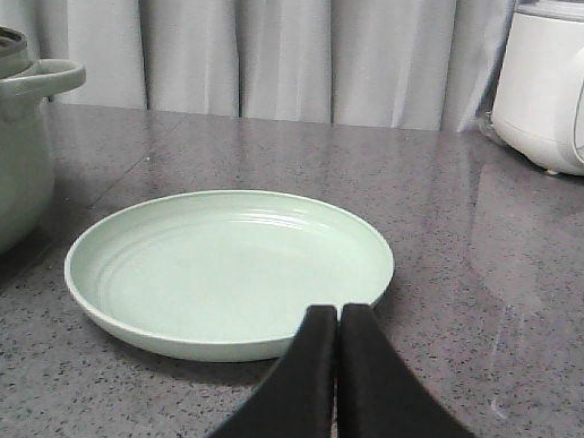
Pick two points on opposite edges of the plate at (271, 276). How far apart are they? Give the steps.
Actual size ≈ 18.4 cm
Opposite edges: (65, 276), (391, 276)
Size in pixels = 391 - 65 = 326 px
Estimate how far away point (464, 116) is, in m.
0.789
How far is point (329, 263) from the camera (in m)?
0.384
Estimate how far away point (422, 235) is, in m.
0.464
